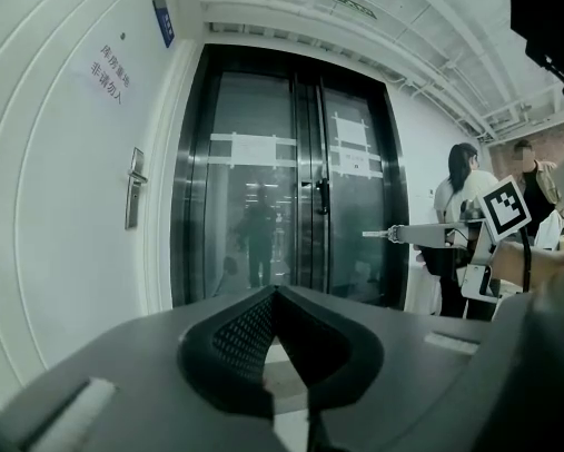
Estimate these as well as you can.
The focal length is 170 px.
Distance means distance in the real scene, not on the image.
**How far off is the point at (292, 175) from the point at (298, 173)? Answer in a sentence.**
Taking depth into account, the point at (298, 173) and the point at (292, 175) are 5.7cm apart.

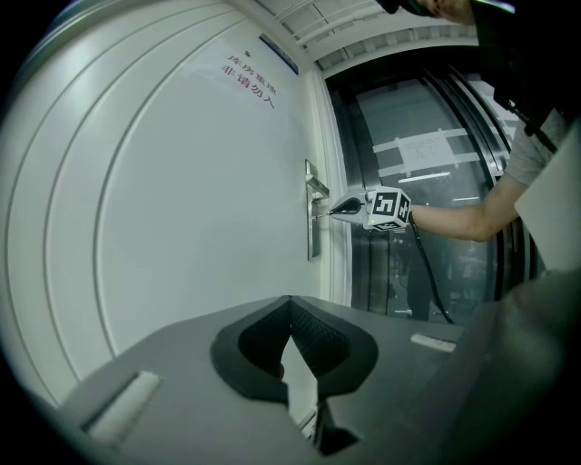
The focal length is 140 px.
**How far off is the point at (358, 173) from the point at (276, 207)? Answer in a sentence.**
Taking depth into account, the point at (276, 207) and the point at (358, 173) are 66.2cm apart.

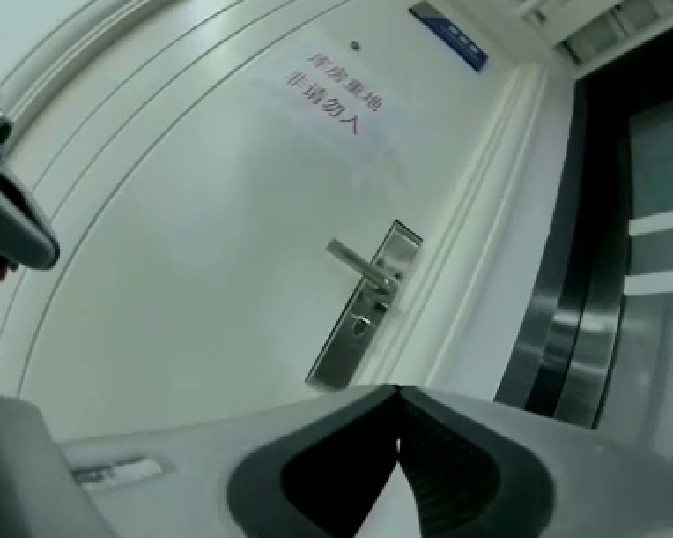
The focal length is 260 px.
**How far off is the point at (284, 16) from the point at (236, 99)? Answer in a sentence.**
Taking depth into account, the point at (236, 99) and the point at (284, 16) are 24.8cm apart.

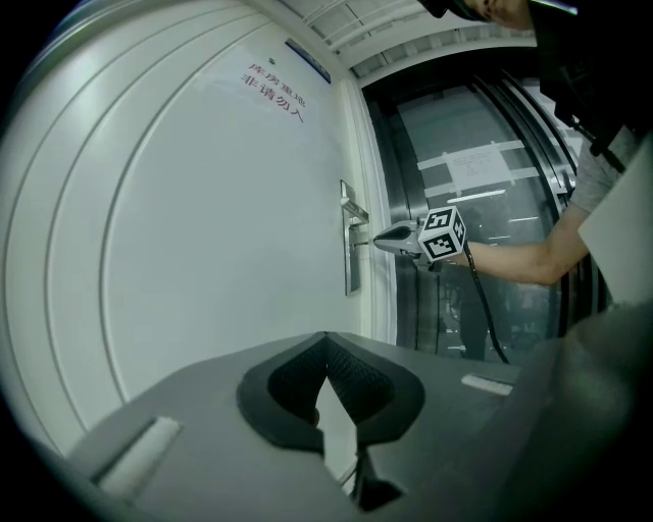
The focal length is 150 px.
**How far off is the point at (385, 147) from the point at (427, 158)? Answer in a sentence.**
Taking depth into account, the point at (427, 158) and the point at (385, 147) are 24.4cm apart.

